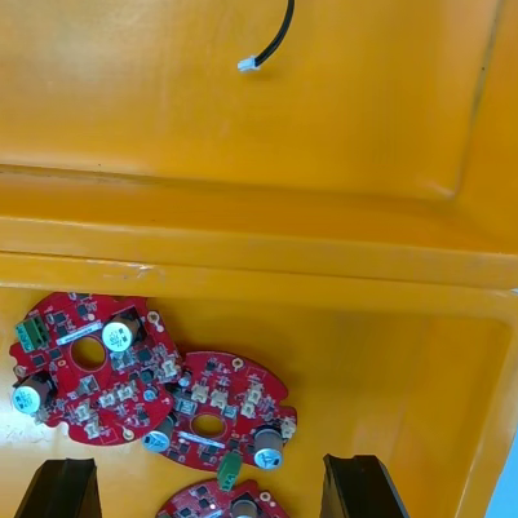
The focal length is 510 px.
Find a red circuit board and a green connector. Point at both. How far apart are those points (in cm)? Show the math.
Red circuit board: at (131, 394), depth ~ 26.7 cm
Green connector: at (230, 466), depth ~ 29.6 cm
Gap across the image ~ 7.4 cm
Depth gap = 29.6 - 26.7 = 2.9 cm
Straight-line distance = sqrt(gap across the image**2 + depth gap**2) = sqrt(7.4**2 + 2.9**2) = 7.9 cm
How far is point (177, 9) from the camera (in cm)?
23.0
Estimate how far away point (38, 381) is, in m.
0.268
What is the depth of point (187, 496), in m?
0.315
